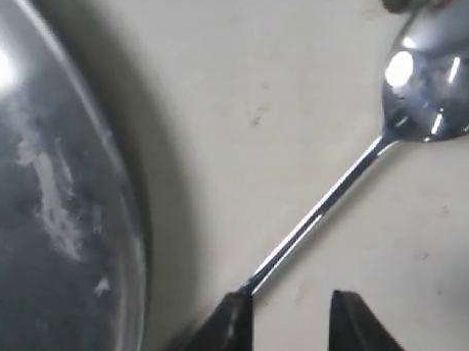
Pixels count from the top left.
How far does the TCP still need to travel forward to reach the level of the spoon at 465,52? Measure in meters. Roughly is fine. 0.04 m
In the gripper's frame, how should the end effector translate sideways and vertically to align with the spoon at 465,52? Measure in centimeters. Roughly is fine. right: 5 cm, up: 6 cm
